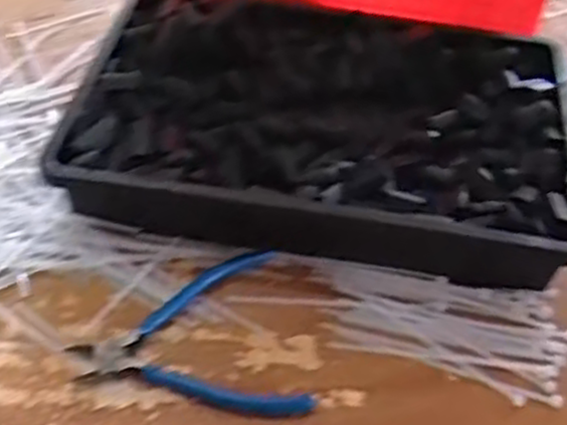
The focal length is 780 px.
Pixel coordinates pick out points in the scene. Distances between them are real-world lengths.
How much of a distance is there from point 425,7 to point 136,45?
27.5 cm

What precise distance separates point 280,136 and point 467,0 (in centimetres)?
24.1

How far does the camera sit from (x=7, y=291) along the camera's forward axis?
52.3 centimetres

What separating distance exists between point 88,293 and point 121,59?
0.185 m

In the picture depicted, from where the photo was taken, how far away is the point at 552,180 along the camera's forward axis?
0.551m

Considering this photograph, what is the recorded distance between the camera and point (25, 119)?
0.637 meters

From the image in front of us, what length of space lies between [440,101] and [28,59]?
36.1 centimetres

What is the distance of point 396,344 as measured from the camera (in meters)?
0.519

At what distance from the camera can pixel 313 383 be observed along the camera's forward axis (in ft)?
1.628

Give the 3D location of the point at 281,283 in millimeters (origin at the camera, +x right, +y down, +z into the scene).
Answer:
(-1, 50, 545)

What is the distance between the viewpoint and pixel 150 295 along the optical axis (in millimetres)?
533

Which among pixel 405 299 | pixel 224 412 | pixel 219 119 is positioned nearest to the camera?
pixel 224 412

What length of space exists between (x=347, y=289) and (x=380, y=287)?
2.4 centimetres

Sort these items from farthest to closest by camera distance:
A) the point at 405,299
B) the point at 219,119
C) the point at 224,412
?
1. the point at 219,119
2. the point at 405,299
3. the point at 224,412

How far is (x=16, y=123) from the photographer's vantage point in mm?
633

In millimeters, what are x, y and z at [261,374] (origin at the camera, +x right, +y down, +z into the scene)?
(-14, 103, 498)

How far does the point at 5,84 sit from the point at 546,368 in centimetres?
48.6

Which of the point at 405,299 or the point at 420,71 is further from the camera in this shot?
the point at 420,71

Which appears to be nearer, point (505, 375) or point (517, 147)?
point (505, 375)

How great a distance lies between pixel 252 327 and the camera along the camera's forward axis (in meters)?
0.519

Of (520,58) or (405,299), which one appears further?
(520,58)

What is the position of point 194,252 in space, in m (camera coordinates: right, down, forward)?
(-0.063, 0.028, 0.556)

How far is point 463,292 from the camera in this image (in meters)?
0.539
